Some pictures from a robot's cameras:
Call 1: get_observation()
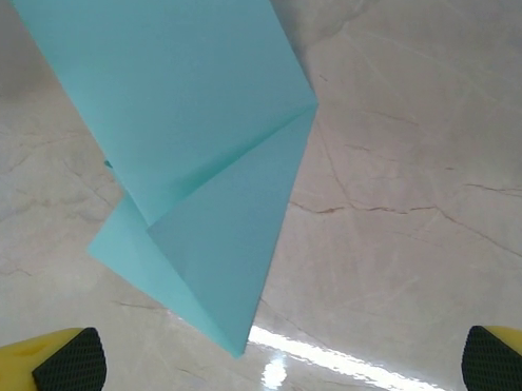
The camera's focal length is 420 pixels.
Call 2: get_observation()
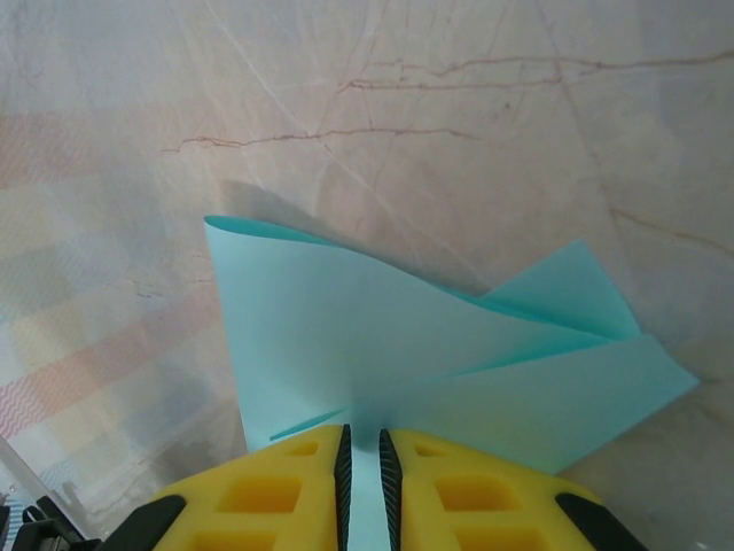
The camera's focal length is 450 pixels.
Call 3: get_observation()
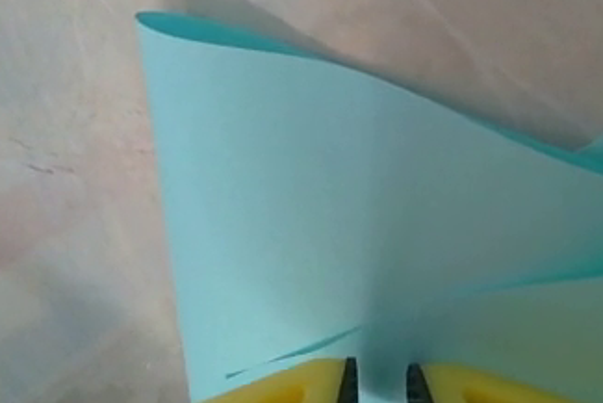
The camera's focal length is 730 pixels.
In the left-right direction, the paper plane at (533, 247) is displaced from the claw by 1.4 centimeters to the right.
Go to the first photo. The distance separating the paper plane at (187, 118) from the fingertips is 11.7 centimeters.
